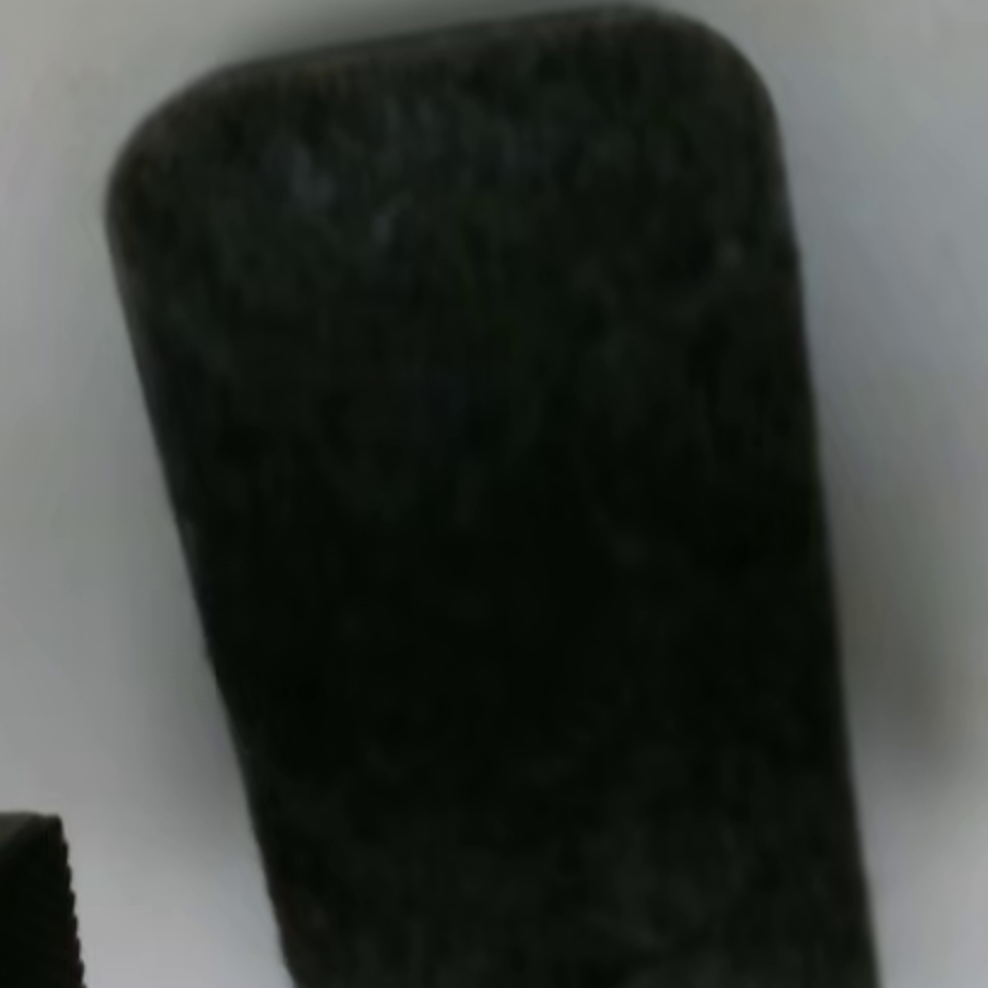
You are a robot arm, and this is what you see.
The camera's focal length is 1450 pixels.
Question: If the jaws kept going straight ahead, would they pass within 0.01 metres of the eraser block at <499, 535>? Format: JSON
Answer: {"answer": false}

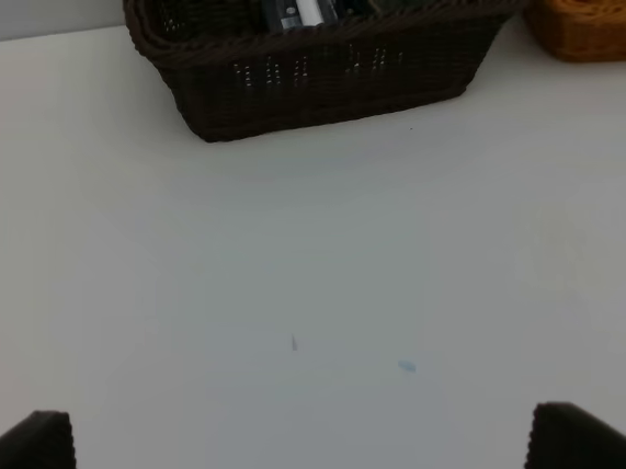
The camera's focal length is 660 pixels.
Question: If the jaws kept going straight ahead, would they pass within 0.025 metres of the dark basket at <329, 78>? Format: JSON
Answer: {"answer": false}

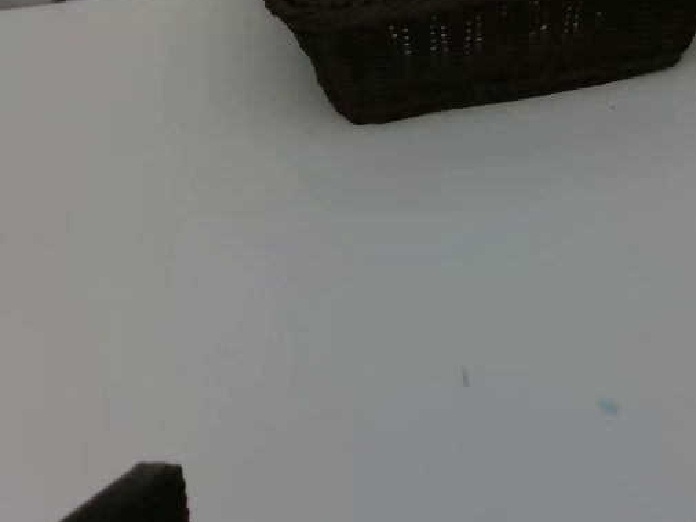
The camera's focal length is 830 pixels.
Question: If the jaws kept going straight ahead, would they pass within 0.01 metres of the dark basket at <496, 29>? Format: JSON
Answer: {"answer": false}

